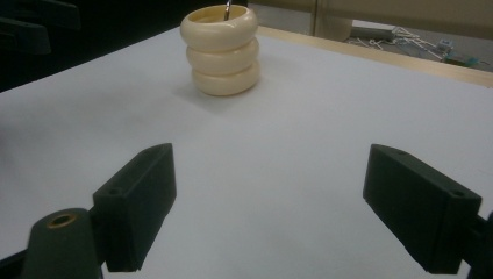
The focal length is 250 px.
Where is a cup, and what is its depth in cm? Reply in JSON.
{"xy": [221, 42], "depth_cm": 30.4}
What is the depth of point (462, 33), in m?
1.27
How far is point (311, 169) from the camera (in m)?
0.25
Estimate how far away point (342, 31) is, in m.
1.97
